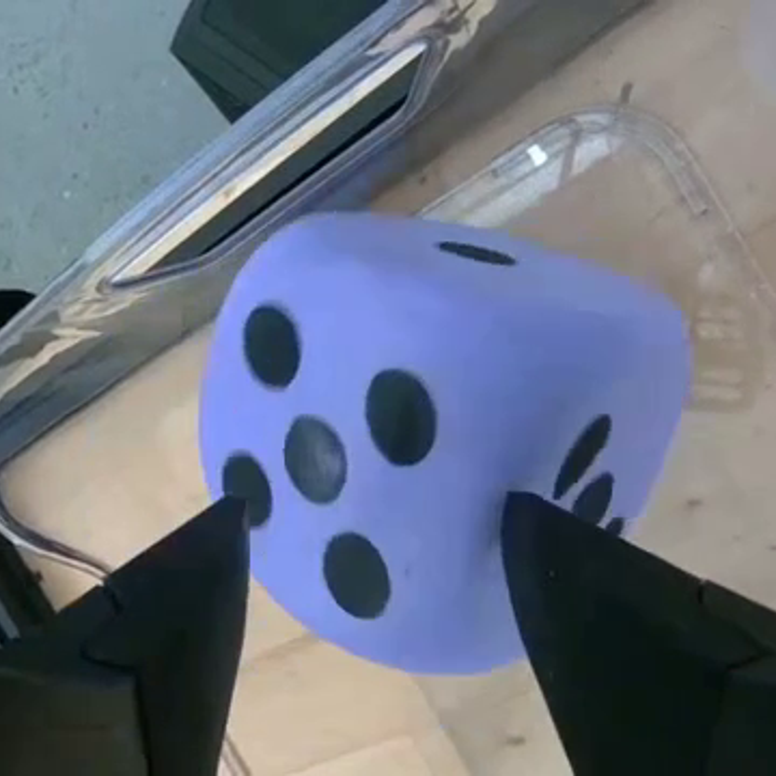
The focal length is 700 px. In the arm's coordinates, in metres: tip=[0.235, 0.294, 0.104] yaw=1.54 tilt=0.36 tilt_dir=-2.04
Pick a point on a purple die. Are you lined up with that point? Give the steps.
Purple die: at (442, 432)
Going straight down, the gripper lands at: (383, 500)
Offset right in the picture ≈ 0.010 m
Offset up in the picture ≈ 0.012 m
Picture right, in the arm's axes = (cos(yaw), sin(yaw)) = (cos(1.54), sin(1.54)) = (0.031, 1.000)
Picture up, in the arm's axes = (-sin(yaw), cos(yaw)) = (-1.000, 0.031)
Move = offset right · picture right + offset up · picture up = 0.010 · (0.031, 1.000) + 0.012 · (-1.000, 0.031) = (-0.012, 0.010) m
Target = tip + move = (0.235, 0.294) + (-0.012, 0.010) = (0.223, 0.304) m
Distance to move = √((-0.012)² + 0.010²) = 0.016 m
Lined up (within 0.02 m)? 0.016 < 0.02, so yes
